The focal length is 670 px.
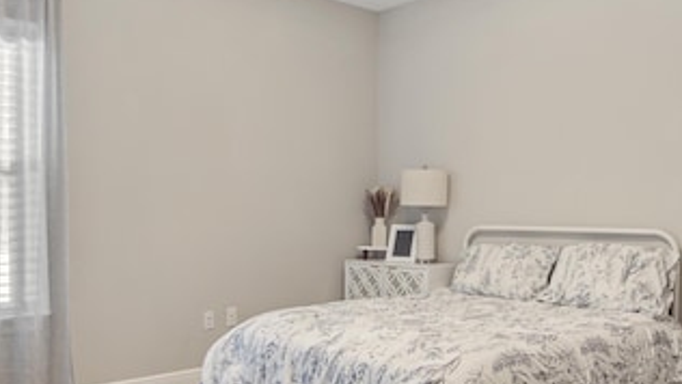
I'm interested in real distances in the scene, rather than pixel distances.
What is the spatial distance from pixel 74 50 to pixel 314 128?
1.74 metres

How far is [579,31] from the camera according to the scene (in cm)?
396

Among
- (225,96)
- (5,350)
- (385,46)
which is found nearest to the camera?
(5,350)

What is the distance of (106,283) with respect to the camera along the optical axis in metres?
3.68

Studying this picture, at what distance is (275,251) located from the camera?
4518 mm

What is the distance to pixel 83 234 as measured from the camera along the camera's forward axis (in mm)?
3586

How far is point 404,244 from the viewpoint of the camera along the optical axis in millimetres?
4705

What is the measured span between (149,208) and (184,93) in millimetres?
726

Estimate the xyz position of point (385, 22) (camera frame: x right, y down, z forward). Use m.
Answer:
(0.33, -1.29, 5.14)

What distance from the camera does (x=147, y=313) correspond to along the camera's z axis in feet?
12.6

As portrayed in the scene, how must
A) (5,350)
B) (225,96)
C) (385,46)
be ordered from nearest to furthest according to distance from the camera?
(5,350)
(225,96)
(385,46)

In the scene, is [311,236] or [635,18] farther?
[311,236]

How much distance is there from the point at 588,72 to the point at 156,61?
2.50 metres

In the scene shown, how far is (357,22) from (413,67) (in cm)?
57

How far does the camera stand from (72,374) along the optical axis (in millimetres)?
3449

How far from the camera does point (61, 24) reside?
349 centimetres

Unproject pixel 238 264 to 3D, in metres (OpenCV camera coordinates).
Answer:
(-0.67, 0.47, 4.32)

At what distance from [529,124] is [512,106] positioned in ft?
0.57

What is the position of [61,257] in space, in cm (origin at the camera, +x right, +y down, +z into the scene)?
(-145, 34, 341)

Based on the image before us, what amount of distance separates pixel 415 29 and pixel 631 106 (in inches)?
67.8

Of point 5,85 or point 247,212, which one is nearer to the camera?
point 5,85

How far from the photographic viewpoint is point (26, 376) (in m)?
3.29
